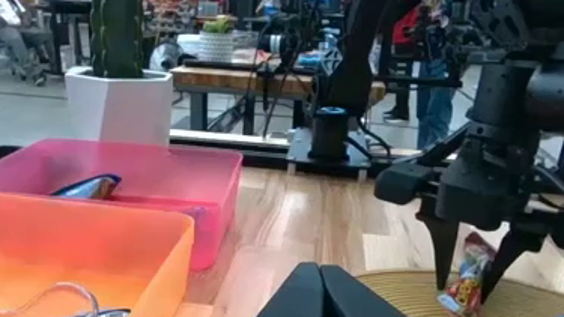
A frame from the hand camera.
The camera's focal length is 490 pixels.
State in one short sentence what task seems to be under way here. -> A robot arm seems to be picking up or placing a small colorful packet on a round woven mat.
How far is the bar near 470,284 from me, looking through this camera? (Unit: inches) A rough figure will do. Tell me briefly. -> Roughly 16 in.
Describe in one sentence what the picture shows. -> A black robot arm holds a small packet over a light wooden table with pink and orange bins and a cactus in a white pot, with a busy workshop behind.
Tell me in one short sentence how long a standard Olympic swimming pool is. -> A standard Olympic swimming pool is 50 metres long.
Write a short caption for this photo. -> Robot gripper at work on a wooden table
